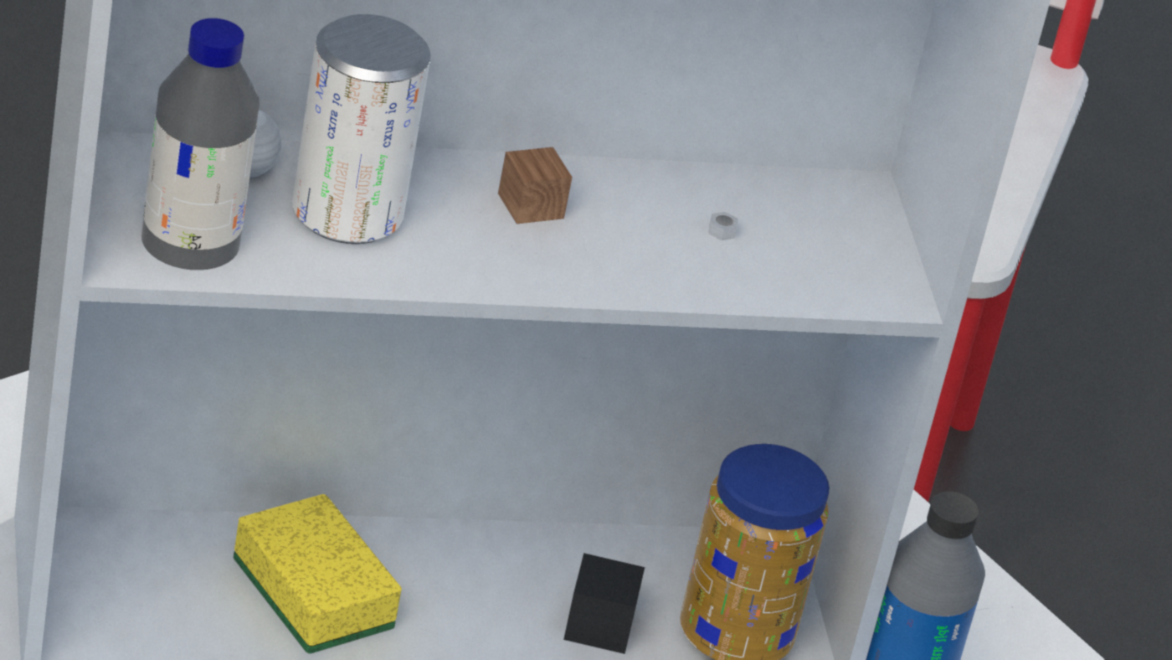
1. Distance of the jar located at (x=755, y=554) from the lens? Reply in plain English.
The jar located at (x=755, y=554) sits 2.44 metres from the camera.
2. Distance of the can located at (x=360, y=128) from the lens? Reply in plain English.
The can located at (x=360, y=128) sits 2.24 metres from the camera.
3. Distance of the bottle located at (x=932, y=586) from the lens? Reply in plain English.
The bottle located at (x=932, y=586) sits 2.44 metres from the camera.
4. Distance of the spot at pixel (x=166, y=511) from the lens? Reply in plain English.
The spot at pixel (x=166, y=511) sits 2.53 metres from the camera.
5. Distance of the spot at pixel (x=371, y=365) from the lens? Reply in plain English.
The spot at pixel (x=371, y=365) sits 2.48 metres from the camera.
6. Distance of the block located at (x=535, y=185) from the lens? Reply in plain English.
The block located at (x=535, y=185) sits 2.32 metres from the camera.
